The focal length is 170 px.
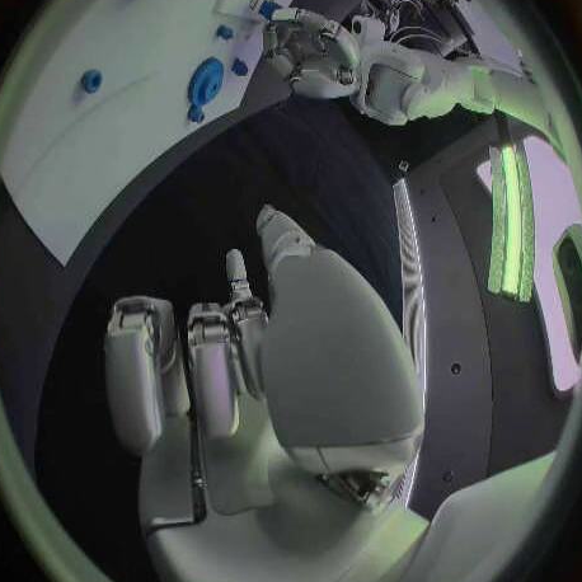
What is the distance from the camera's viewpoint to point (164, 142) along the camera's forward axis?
0.538ft

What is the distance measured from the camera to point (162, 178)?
221 millimetres

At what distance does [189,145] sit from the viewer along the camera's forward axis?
0.25 meters

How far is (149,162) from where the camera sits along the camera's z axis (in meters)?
0.16

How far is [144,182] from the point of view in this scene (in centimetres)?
18.0

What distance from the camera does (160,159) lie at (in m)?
0.19

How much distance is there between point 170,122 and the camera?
0.490ft
